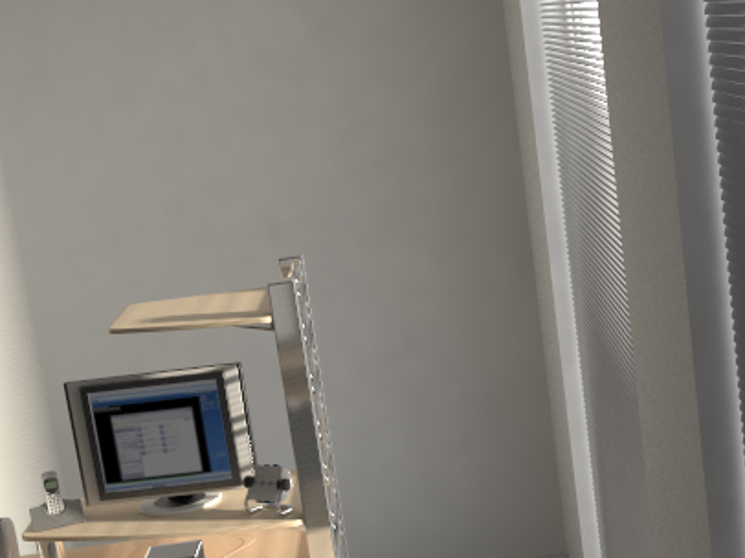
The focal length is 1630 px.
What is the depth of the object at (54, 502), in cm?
482.4
